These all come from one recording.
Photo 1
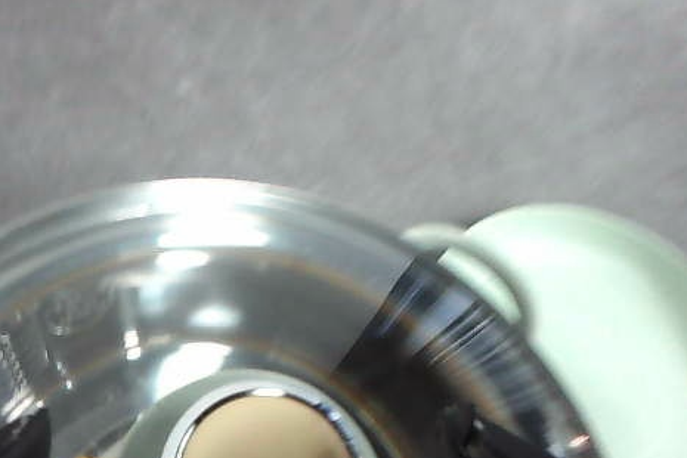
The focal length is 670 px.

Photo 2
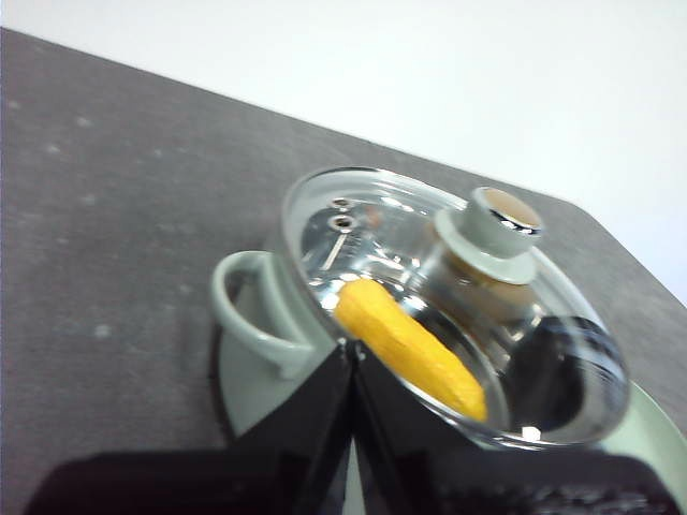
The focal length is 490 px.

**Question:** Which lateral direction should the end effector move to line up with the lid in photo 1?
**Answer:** left

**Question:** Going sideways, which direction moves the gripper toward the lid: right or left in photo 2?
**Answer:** right

